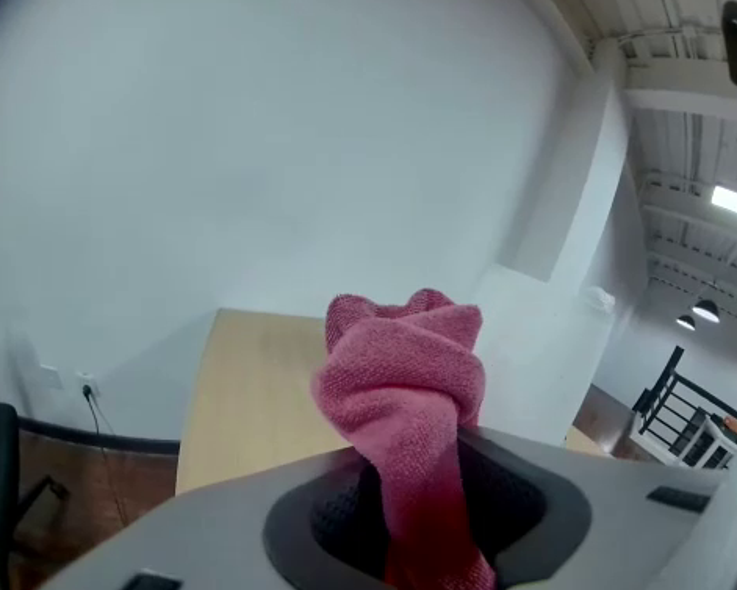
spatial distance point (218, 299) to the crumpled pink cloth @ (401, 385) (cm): 81.9
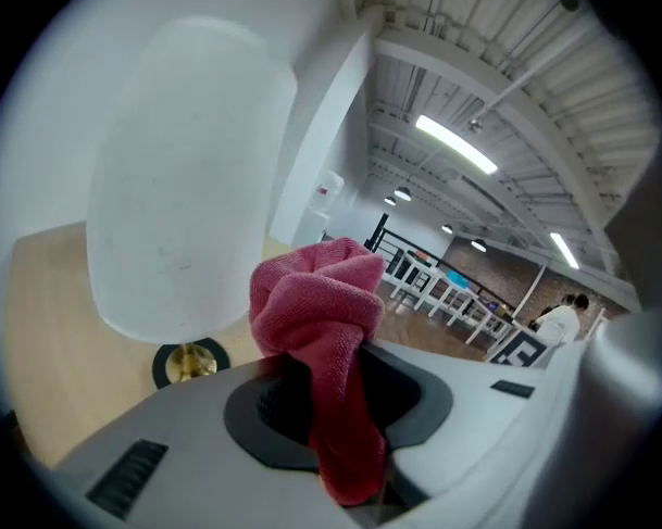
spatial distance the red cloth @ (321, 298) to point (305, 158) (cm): 135.3
